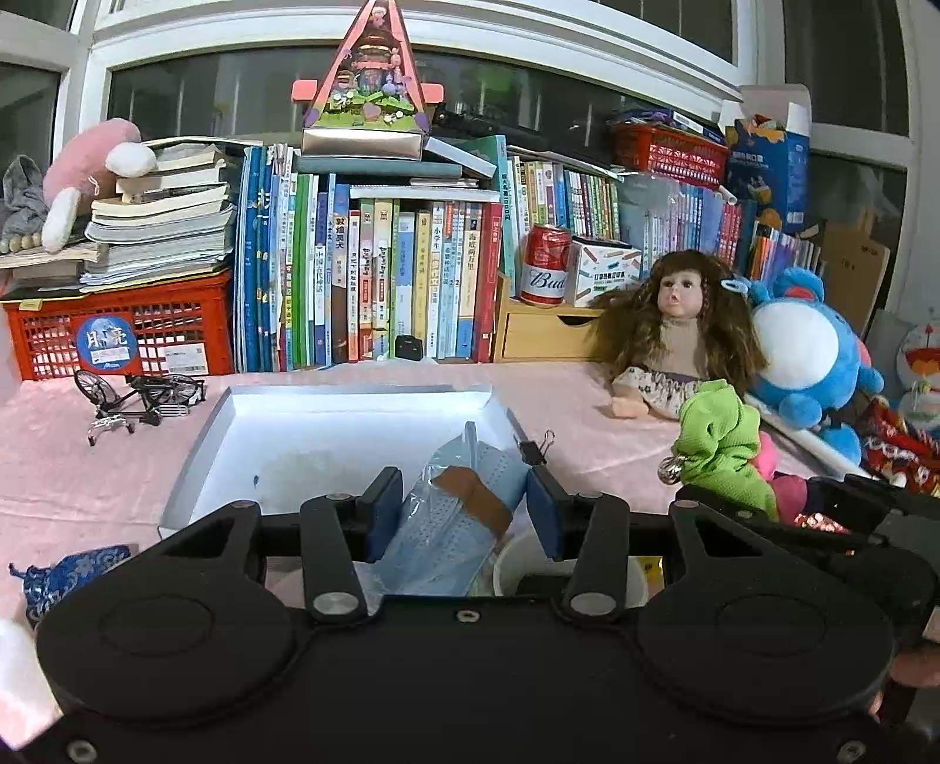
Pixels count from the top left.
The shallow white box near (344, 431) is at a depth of 17.1 inches.
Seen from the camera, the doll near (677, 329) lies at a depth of 21.3 inches.
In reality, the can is 2.6 inches wide.
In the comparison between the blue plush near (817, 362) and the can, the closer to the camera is the blue plush.
